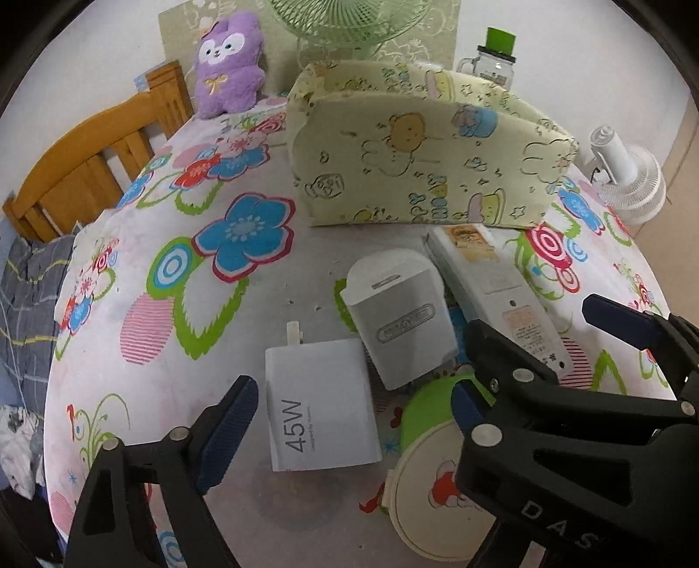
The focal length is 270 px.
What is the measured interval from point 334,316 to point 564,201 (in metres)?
0.302

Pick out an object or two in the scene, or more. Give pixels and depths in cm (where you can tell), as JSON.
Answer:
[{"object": "purple plush", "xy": [230, 60]}, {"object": "grey-white charger", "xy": [400, 321], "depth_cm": 10.6}, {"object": "wooden chair", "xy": [88, 161]}, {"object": "round green-and-cream lid", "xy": [437, 480], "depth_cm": 9.4}]

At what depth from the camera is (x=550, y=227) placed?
0.658 feet

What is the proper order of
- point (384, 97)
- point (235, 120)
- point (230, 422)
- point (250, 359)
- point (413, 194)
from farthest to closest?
point (235, 120) → point (413, 194) → point (250, 359) → point (384, 97) → point (230, 422)

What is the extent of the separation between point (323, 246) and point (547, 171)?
172mm

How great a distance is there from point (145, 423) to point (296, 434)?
0.107m

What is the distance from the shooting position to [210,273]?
6.69 inches

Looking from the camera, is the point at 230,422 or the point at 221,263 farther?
the point at 221,263

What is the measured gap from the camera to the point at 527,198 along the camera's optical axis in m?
0.157

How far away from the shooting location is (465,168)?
139 millimetres

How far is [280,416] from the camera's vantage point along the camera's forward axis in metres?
0.102

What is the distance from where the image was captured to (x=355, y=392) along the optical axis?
0.107 m

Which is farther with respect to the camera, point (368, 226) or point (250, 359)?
point (368, 226)

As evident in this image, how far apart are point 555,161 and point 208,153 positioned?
36.8cm

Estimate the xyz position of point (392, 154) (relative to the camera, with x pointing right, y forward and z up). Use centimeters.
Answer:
(2.2, 13.2, 8.5)

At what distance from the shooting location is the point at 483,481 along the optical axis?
0.047m

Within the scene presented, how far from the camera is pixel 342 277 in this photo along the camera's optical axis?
0.549 feet

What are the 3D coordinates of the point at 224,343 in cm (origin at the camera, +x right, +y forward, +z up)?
(-7.6, 14.5, -2.2)
